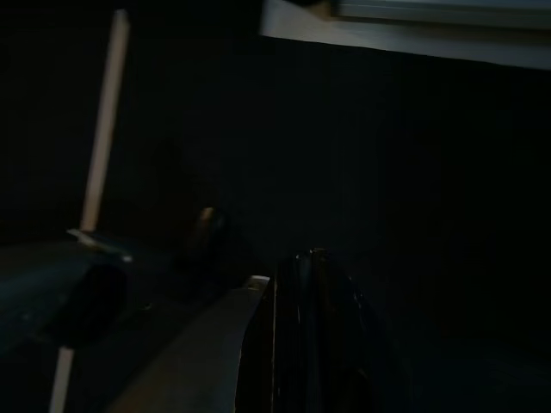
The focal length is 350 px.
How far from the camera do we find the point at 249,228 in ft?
2.150

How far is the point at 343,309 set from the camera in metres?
0.080

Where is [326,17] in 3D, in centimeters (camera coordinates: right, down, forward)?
(9.6, -34.7, 65.2)

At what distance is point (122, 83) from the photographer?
2.436 ft

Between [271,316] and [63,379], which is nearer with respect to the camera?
[271,316]

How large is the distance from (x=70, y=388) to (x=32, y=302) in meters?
0.649

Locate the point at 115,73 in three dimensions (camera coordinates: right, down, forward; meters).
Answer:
(-0.347, -0.278, 0.751)

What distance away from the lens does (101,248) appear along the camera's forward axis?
0.402 metres

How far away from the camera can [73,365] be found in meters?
0.780

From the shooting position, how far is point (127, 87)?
73.8 centimetres

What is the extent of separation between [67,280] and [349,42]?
0.600m

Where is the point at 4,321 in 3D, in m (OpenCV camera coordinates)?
(-0.209, 0.093, 0.268)

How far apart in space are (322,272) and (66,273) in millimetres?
321

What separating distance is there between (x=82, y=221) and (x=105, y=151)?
154 millimetres

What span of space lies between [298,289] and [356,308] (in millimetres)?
15

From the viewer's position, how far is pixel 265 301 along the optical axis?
0.073m

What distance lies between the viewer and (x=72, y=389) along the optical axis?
78.0 centimetres

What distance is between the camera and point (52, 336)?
1.068 ft

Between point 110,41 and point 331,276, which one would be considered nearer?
point 331,276
